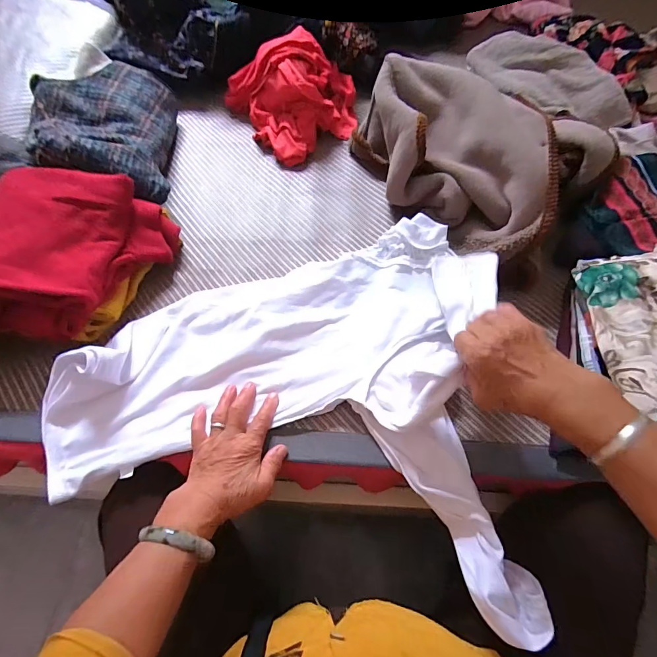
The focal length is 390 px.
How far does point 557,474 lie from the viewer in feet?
1.49

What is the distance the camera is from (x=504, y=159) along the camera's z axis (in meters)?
0.56

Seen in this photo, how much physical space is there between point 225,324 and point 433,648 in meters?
0.42

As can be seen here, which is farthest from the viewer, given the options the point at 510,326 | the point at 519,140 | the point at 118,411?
the point at 519,140

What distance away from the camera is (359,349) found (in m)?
0.53

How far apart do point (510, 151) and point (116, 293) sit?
0.59m

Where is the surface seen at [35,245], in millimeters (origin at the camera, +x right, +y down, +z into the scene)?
(-364, -103, 485)

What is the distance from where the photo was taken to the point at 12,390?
54.4 centimetres

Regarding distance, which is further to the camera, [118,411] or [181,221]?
[181,221]

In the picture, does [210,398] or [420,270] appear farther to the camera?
[420,270]

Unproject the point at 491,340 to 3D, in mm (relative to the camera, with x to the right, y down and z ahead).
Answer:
(150, 11, 360)

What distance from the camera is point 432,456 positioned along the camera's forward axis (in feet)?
1.52

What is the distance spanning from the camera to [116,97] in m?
0.66

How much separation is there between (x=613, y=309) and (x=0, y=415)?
2.618 ft

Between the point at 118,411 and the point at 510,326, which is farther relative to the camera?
the point at 118,411

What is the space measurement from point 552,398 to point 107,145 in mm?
657

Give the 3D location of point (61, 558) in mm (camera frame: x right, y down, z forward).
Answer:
(-653, 562, 954)

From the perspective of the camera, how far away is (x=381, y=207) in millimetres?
683

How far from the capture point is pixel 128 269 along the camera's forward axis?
1.817ft

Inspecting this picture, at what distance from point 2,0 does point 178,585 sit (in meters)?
1.09

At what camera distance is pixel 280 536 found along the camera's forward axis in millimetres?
814

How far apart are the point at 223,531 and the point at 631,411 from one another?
0.70 m

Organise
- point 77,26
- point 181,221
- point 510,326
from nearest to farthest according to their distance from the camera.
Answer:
point 510,326 < point 181,221 < point 77,26
